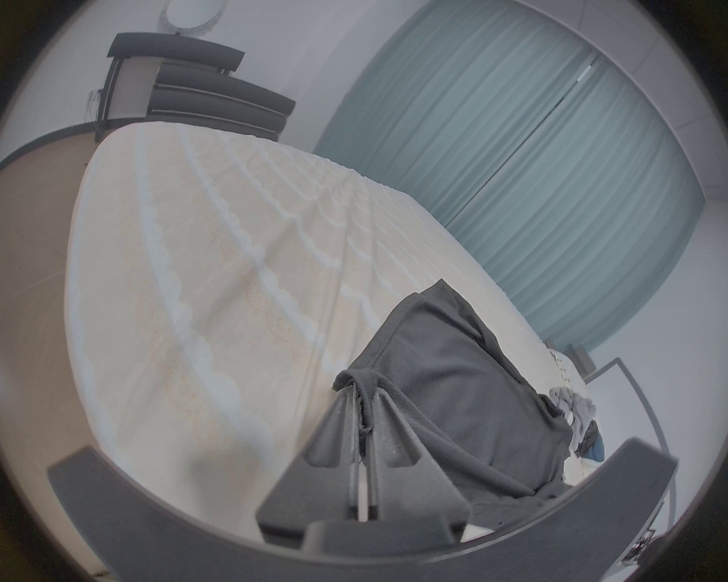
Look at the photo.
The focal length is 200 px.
[request] What distance separates pixel [246, 169] from the camera?
[reply] ~245 mm
[request] How far do you reckon pixel [246, 169] is from pixel [217, 188]?
[reply] ~89 mm
[request] Could you tell me how far apart pixel [482, 218] and pixel [285, 127] really are?
[reply] ~1933 mm
[request] How far off is pixel [474, 411] from pixel [331, 150]?
[reply] ~2288 mm
[request] What is the depth value of pixel [471, 434]?
[reply] ~158 mm
